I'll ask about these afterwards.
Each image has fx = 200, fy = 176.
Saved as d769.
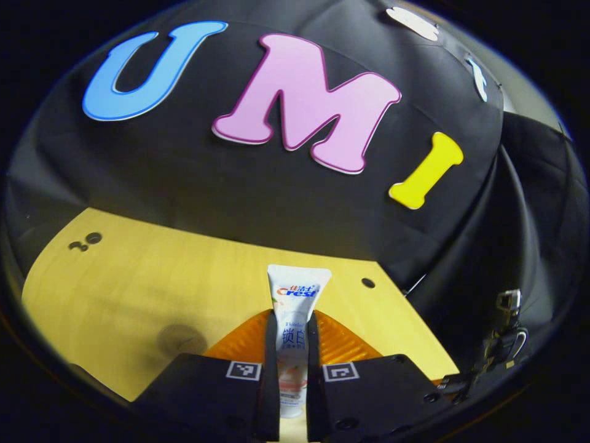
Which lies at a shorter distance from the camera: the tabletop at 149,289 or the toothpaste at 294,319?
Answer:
The toothpaste
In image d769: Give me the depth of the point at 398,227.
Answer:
Approx. 0.617 meters
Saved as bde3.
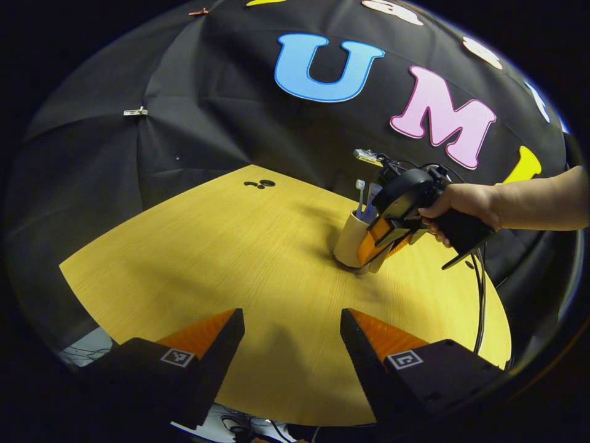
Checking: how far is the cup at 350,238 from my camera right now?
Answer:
Approx. 0.342 meters
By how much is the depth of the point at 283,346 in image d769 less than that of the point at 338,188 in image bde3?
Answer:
0.601 meters
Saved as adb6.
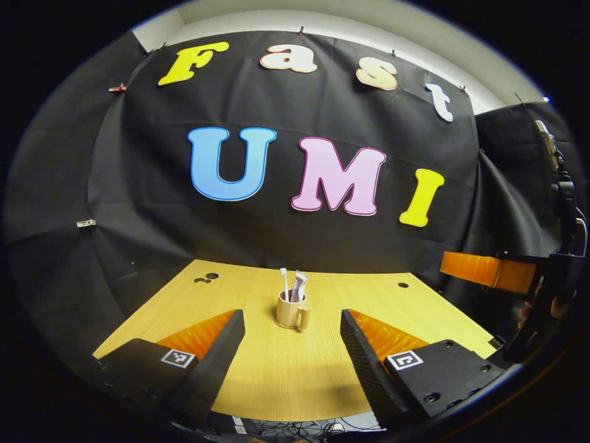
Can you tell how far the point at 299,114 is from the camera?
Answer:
Approx. 0.646 meters
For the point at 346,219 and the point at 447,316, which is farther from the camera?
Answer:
The point at 346,219
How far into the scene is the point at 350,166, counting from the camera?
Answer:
Approx. 0.720 meters
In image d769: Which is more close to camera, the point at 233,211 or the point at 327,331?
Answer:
The point at 327,331
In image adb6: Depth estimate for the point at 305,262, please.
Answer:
Approx. 0.853 meters
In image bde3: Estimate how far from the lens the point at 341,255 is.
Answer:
Approx. 0.362 meters
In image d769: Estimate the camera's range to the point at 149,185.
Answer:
Approx. 0.372 meters
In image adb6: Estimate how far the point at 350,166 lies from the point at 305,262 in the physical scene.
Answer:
Approx. 0.498 meters
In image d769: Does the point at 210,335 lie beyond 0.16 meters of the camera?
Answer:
Yes
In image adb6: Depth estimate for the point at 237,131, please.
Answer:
Approx. 0.642 meters
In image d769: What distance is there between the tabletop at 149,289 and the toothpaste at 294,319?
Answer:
Approx. 0.358 meters
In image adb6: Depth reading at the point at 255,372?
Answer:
Approx. 0.294 meters
